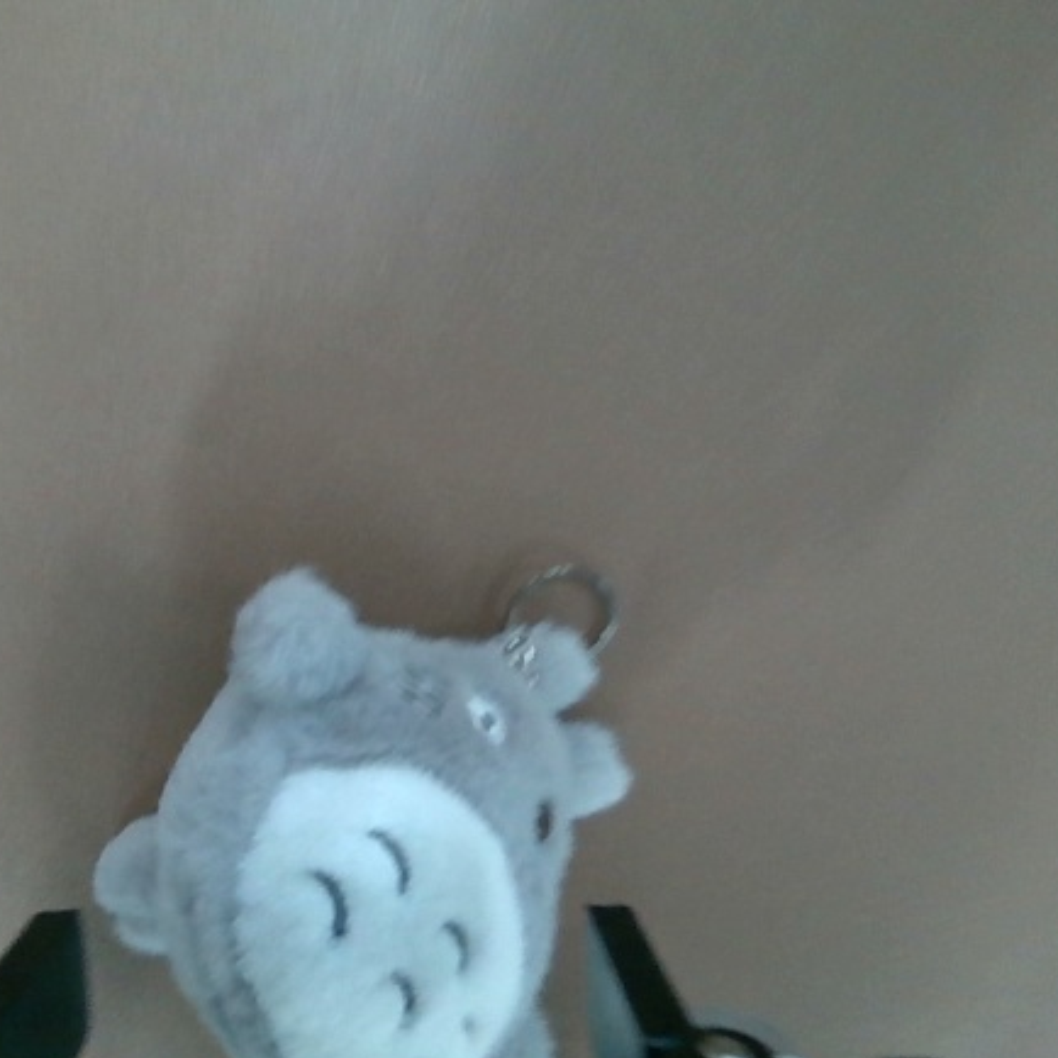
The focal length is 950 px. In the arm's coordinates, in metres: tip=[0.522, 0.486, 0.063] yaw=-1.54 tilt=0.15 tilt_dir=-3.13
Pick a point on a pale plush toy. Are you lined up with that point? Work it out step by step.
Pale plush toy: pixel (347, 866)
Spot straight below the gripper: (335, 932)
Gap right in the picture ≈ 0.004 m
Gap up in the picture ≈ 0.028 m
Picture right, in the arm's axes = (cos(yaw), sin(yaw)) = (cos(-1.54), sin(-1.54)) = (0.031, -1.000)
Picture up, in the arm's axes = (-sin(yaw), cos(yaw)) = (1.000, 0.031)
Move = gap right * picture right + gap up * picture up = 0.004 * (0.031, -1.000) + 0.028 * (1.000, 0.031) = (0.028, -0.003) m
Target = tip + move = (0.522, 0.486) + (0.028, -0.003) = (0.550, 0.483) m
Length of the move = sqrt(0.028^2 + (-0.003)^2) = 0.028 m
Lined up (within 0.02 m)? 0.028 >= 0.02, so no
